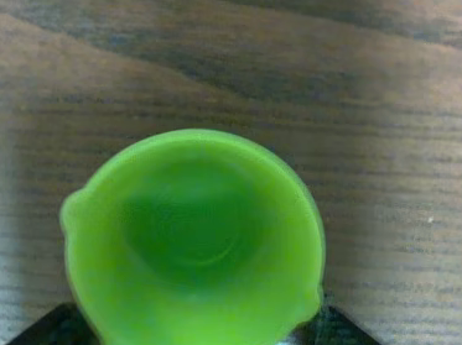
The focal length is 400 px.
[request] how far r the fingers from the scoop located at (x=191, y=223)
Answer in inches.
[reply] 1.0 in.
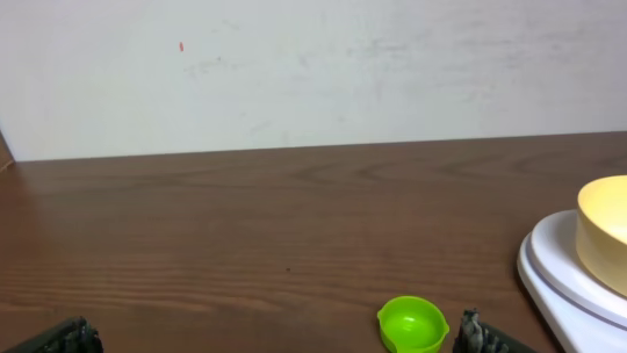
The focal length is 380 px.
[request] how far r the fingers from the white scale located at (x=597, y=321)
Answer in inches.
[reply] 10.8 in.
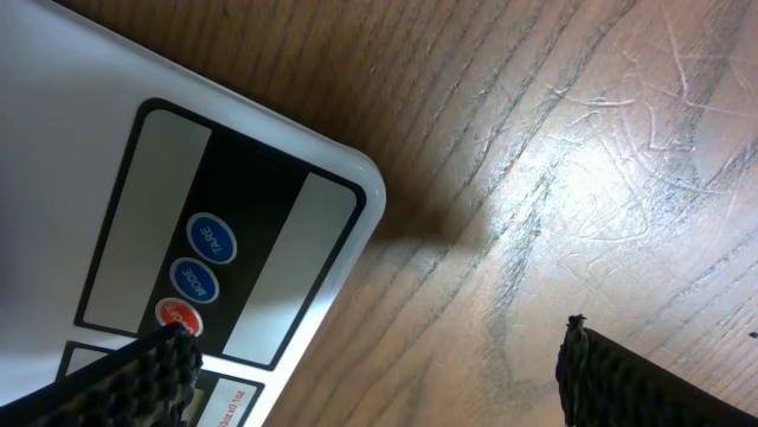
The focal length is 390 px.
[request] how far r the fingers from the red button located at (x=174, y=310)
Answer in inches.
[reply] 2.3 in.
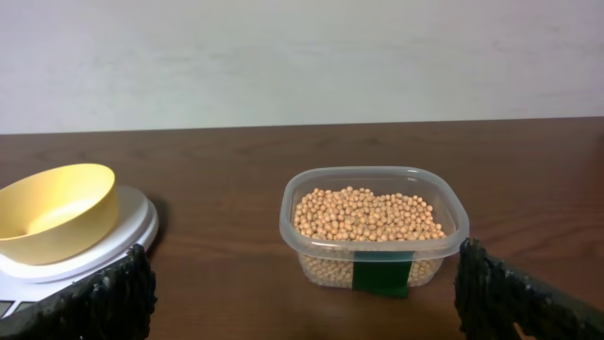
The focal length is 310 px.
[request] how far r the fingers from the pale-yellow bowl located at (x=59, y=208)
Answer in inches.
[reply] 14.0 in.
